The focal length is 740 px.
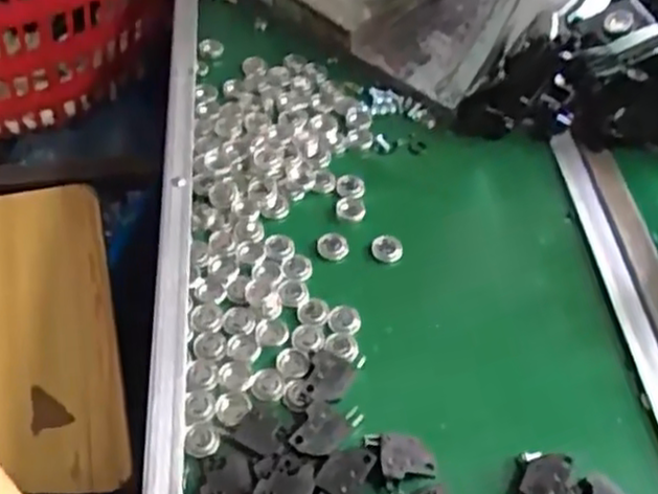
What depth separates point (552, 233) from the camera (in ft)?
1.534

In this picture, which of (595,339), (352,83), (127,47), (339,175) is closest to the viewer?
(595,339)

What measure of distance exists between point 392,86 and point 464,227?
0.437 feet

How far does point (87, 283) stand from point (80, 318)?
38 millimetres

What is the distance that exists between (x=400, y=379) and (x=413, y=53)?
0.265 m

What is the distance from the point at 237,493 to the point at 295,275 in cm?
13.5

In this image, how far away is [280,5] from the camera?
0.573 metres

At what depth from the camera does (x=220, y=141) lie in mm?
497

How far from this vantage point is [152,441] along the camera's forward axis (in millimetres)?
370

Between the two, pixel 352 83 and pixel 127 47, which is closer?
pixel 352 83

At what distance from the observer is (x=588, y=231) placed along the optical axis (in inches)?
18.51

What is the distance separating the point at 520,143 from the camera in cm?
52.8

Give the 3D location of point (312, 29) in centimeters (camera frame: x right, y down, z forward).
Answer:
(-1.3, -16.3, 55.7)

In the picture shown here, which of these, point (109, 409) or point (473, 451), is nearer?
point (473, 451)

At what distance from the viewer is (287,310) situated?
42.7cm

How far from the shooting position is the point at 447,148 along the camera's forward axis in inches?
20.60

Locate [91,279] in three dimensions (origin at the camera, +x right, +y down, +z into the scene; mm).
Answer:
(-227, 32, 710)

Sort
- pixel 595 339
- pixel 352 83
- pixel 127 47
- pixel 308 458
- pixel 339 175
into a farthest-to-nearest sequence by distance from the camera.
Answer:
1. pixel 127 47
2. pixel 352 83
3. pixel 339 175
4. pixel 595 339
5. pixel 308 458

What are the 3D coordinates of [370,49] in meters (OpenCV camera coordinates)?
(0.031, -0.146, 0.548)

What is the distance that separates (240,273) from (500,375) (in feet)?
0.524

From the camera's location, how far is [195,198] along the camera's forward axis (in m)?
0.466

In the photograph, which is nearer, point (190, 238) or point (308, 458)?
point (308, 458)

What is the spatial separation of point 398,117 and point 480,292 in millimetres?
160
